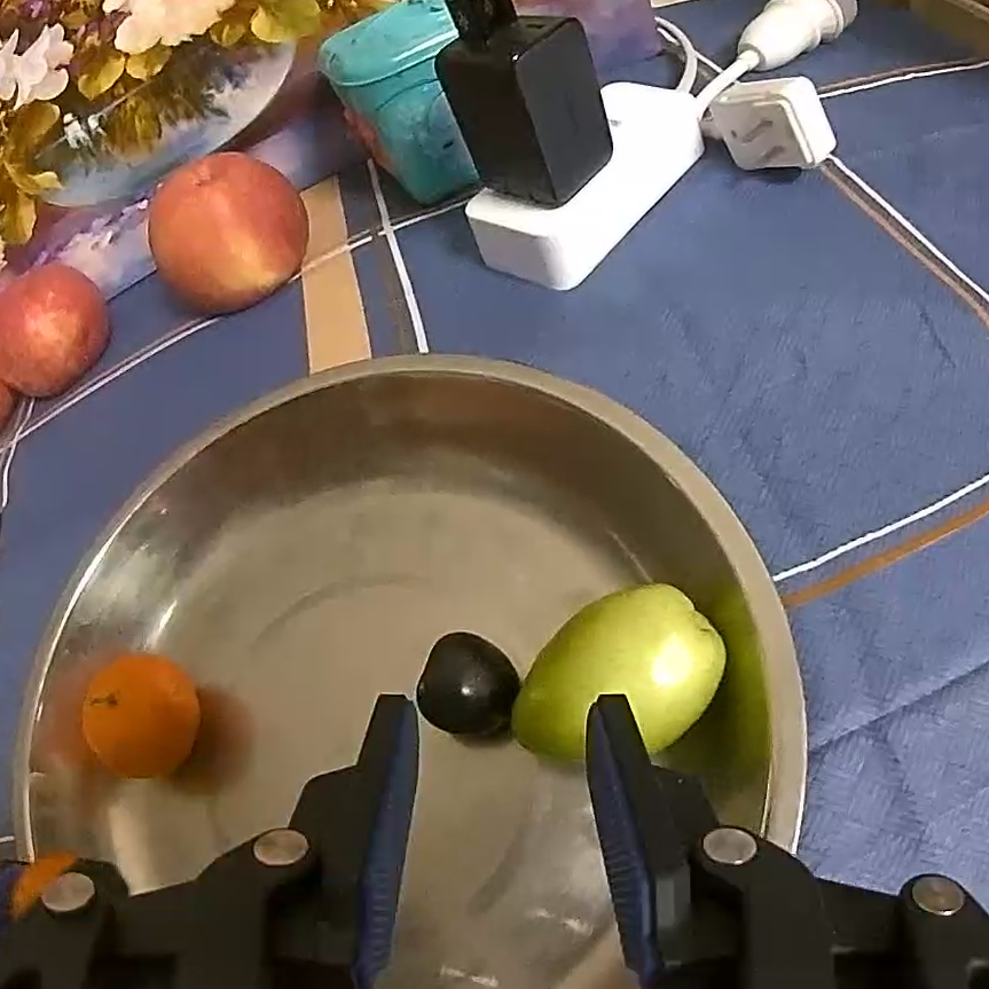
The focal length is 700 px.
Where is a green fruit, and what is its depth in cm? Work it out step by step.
Pixel: (641, 645)
Opposite edges: (547, 755), (695, 608)
Size in the image = √((695 - 547)² + (755 - 608)²) = 209 px
True size ≈ 4.8 cm
Distance from the camera = focal length × true size / size in the image = 700 × 4.8 / 209 = 16.1 cm
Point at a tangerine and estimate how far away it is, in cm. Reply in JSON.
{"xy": [138, 701], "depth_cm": 18.8}
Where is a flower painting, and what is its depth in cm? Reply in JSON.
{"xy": [125, 8], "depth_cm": 25.0}
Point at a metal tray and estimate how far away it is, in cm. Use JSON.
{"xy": [385, 505], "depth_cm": 22.7}
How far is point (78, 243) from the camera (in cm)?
33.8
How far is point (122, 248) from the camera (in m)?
0.348
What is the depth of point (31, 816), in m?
0.176
